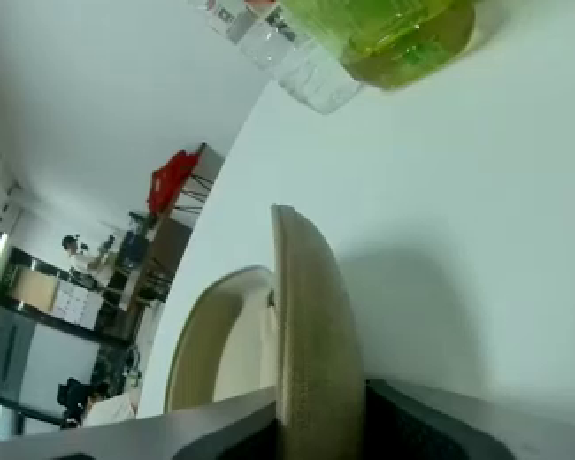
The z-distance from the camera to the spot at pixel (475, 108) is 12.0 cm.
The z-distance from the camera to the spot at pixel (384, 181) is 15.6 cm.
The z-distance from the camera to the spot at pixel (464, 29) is 13.0 cm.
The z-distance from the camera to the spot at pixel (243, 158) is 46.1 cm.
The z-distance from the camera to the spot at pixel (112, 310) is 405.1 cm.
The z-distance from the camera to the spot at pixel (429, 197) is 12.3 cm.
